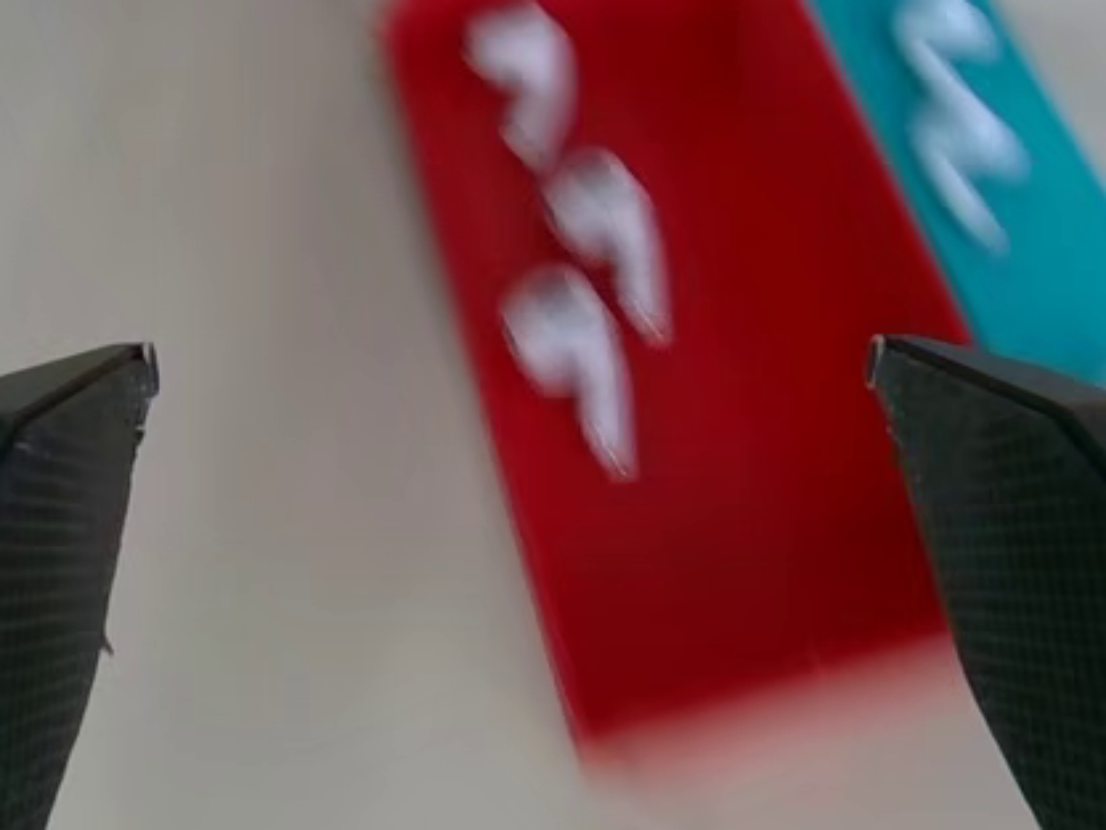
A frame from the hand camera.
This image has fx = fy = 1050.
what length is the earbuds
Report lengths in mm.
about 45 millimeters
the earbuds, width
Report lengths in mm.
about 18 millimeters
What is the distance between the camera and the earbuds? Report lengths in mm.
about 221 millimeters
